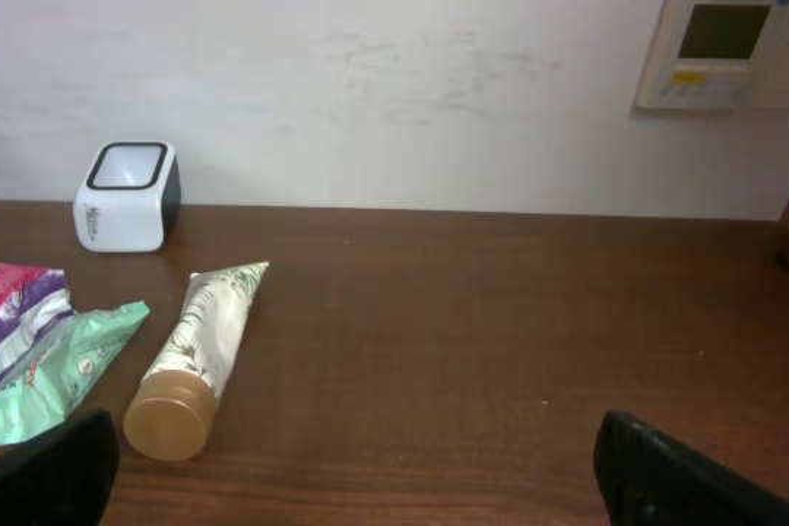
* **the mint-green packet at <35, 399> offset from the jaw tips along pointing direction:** 0.15 m.
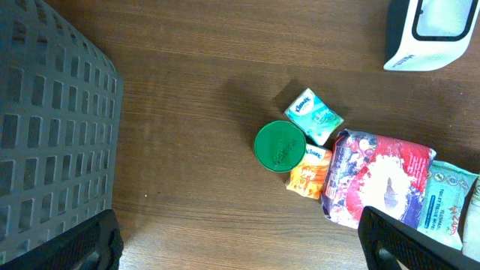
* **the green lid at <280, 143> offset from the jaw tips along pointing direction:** 0.20 m.
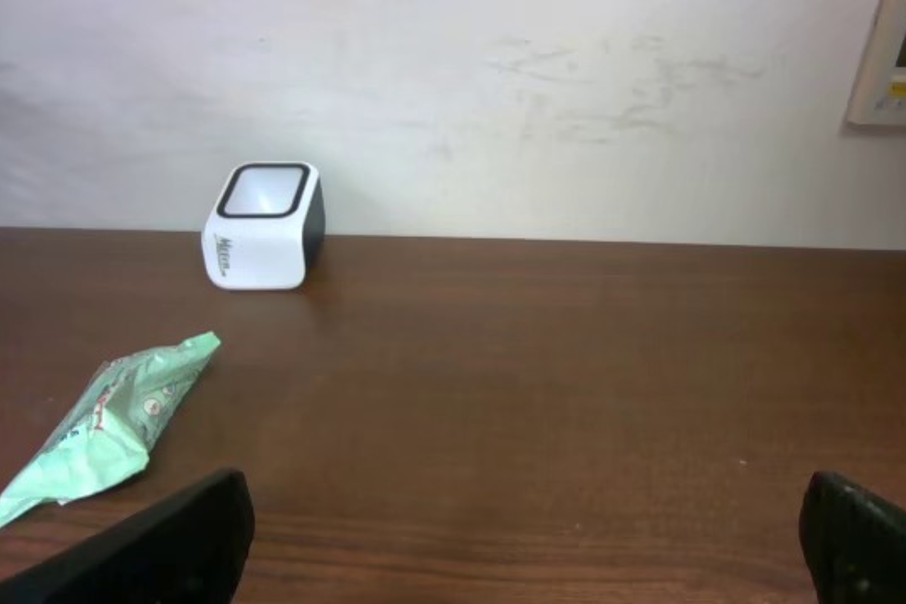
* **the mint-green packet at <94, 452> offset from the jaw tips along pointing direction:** 0.16 m.
